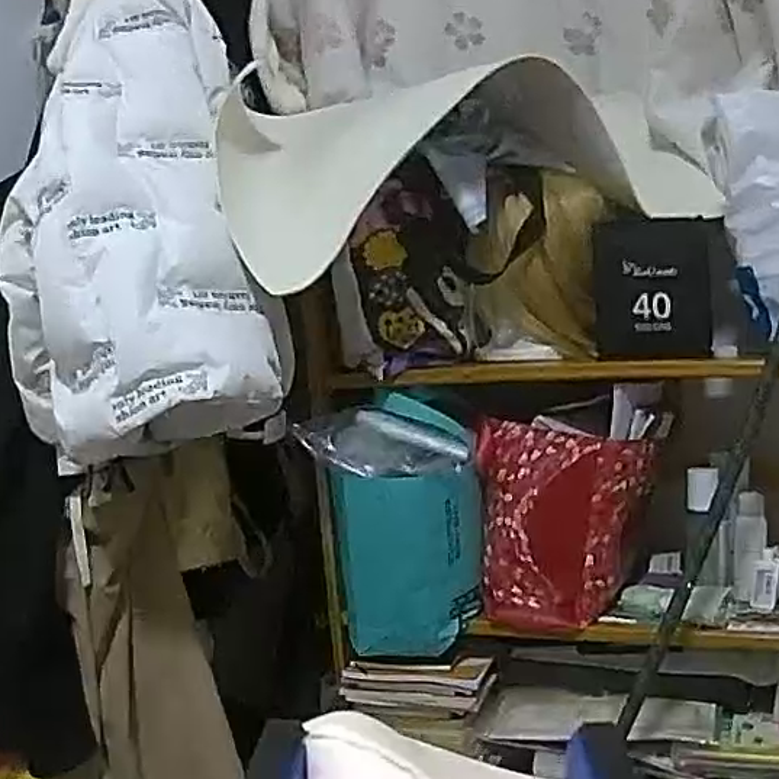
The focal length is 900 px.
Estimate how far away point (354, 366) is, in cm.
114.6
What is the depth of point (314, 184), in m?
0.980
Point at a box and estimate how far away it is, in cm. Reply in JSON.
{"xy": [649, 258], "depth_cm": 99.6}
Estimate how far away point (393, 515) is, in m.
1.078
